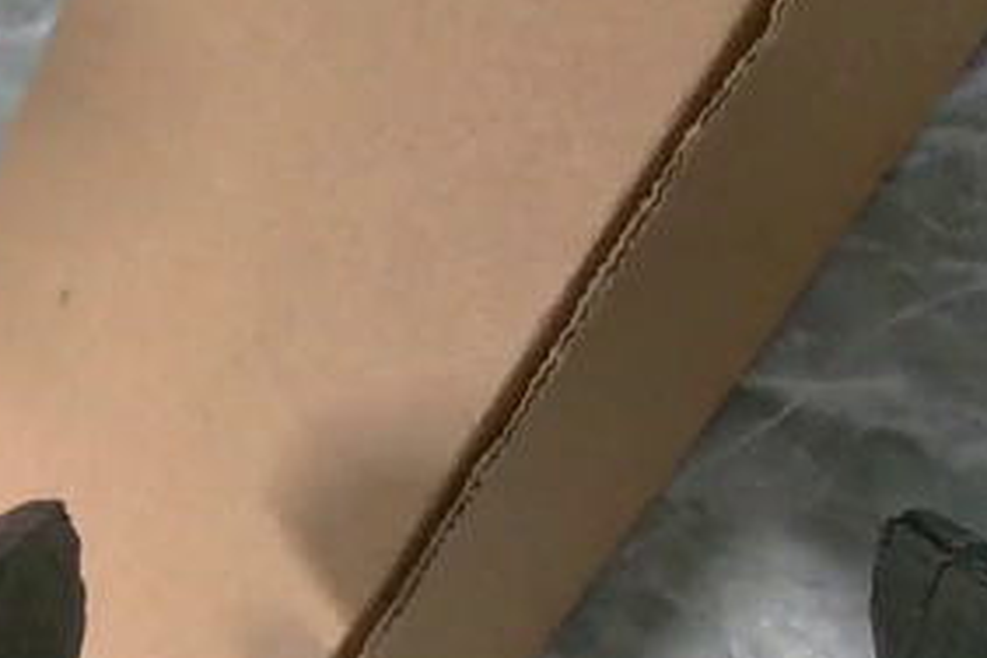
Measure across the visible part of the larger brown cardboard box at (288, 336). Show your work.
Actual size ≈ 10.2 cm
Opposite edges: (0, 161), (618, 538)
Apparent size = √((618 − 0)² + (538 − 161)²) = 724 px
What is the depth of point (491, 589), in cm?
17.1
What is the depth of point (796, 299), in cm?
17.9
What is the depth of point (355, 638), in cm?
15.8
